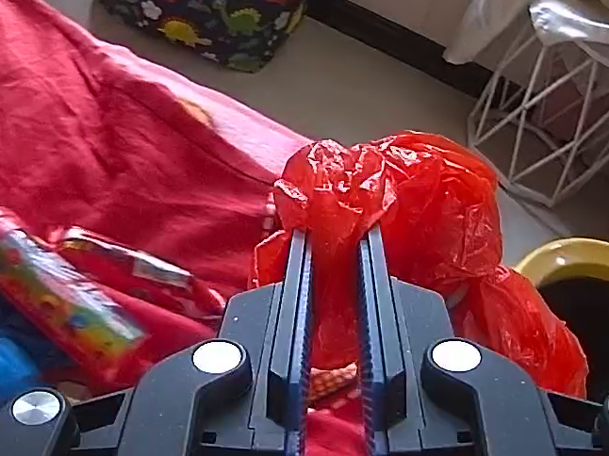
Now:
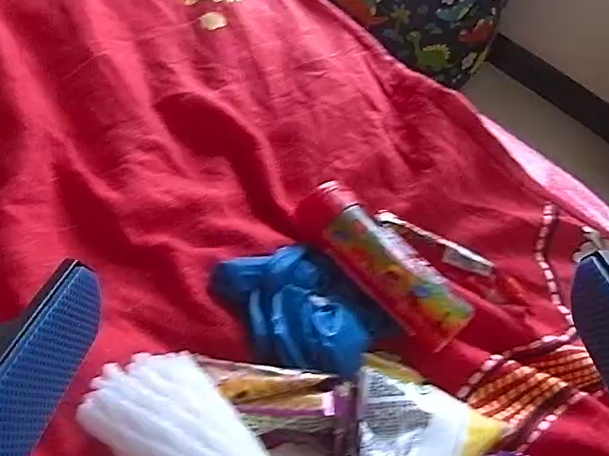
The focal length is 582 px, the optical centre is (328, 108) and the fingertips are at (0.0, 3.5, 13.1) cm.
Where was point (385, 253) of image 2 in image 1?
[38, 283]
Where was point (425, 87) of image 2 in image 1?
[124, 81]
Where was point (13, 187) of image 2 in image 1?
out of view
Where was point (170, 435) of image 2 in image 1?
out of view
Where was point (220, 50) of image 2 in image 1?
out of view
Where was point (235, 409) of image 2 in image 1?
out of view
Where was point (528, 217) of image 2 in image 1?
[247, 209]
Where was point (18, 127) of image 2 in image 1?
out of view
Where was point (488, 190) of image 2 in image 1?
[199, 185]
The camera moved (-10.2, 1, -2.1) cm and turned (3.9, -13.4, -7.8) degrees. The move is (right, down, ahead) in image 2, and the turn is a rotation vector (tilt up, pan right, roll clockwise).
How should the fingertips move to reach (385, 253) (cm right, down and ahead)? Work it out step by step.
Same point in image 1: (38, 283)
Lens distortion: too large to triangulate
Depth by eye ≈ 24.7 cm
Right of the camera ≈ 2.5 cm
Down from the camera ≈ 6.3 cm
Offset = (right, down, depth) - fingertips = (2.5, 6.3, 24.7) - (0.0, 3.5, 13.1) = (2.5, 2.8, 11.6) cm
Would the fingertips close on that exact spot? no
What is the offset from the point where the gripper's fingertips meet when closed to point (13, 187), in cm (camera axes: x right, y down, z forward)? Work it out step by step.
Same point in image 1: out of view, so can't triangulate
Depth by eye ≈ 21.8 cm
Right of the camera ≈ -13.3 cm
Down from the camera ≈ 3.3 cm
Offset = (right, down, depth) - fingertips = (-13.3, 3.3, 21.8) - (0.0, 3.5, 13.1) = (-13.3, -0.2, 8.7) cm
Would the fingertips close on that exact spot? no
